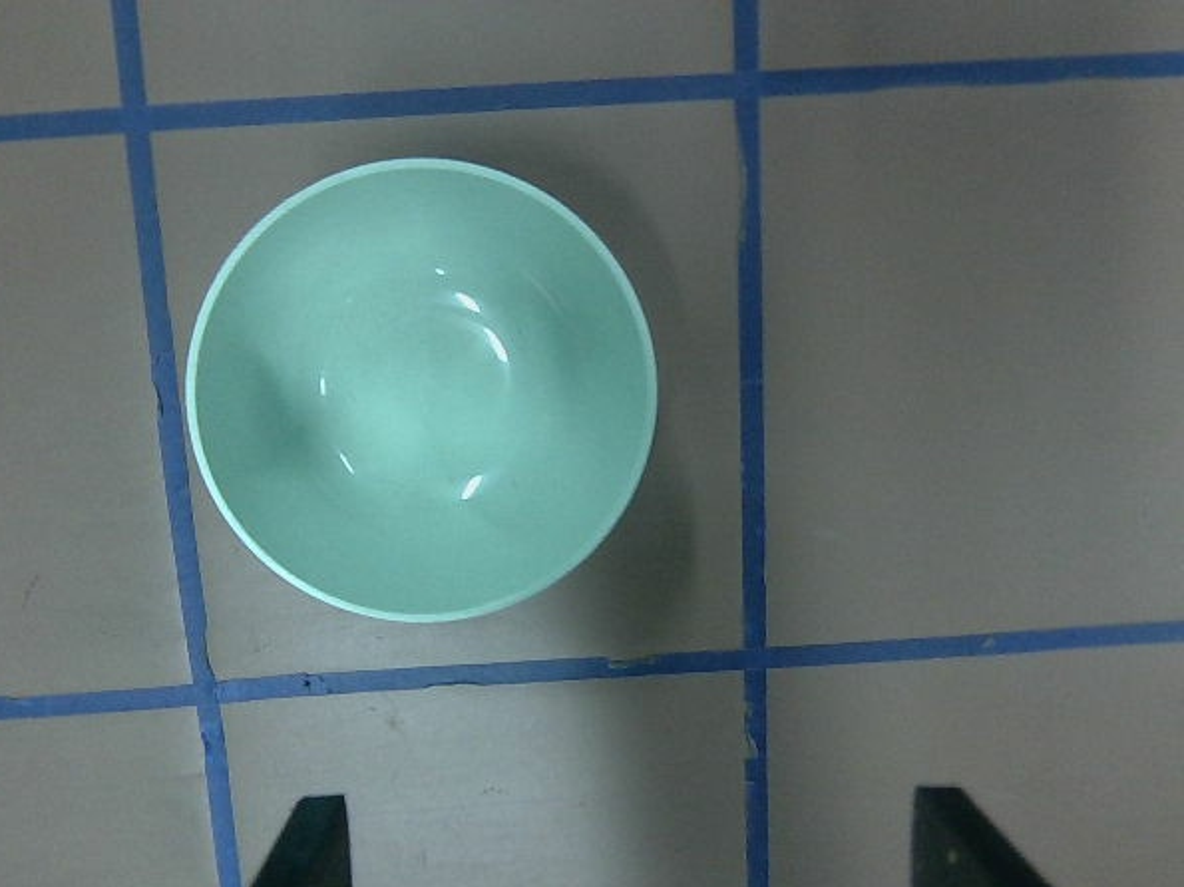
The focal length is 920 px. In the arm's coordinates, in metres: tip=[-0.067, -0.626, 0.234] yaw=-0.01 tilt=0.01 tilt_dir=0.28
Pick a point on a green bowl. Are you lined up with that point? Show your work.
Green bowl: pixel (422, 388)
Where the gripper would land: (580, 554)
Gap right in the image ≈ -0.063 m
Gap up in the image ≈ 0.072 m
Image right, in the arm's axes = (cos(yaw), sin(yaw)) = (cos(-0.01), sin(-0.01)) = (1.000, -0.010)
Image up, in the arm's axes = (-sin(yaw), cos(yaw)) = (0.010, 1.000)
Move = gap right * image right + gap up * image up = -0.063 * (1.000, -0.010) + 0.072 * (0.010, 1.000) = (-0.062, 0.073) m
New position = tip + move = (-0.067, -0.626) + (-0.062, 0.073) = (-0.129, -0.553) m
Distance to move = sqrt((-0.062)^2 + 0.073^2) = 0.096 m
Lined up (within 0.02 m)? 0.096 >= 0.02, so no
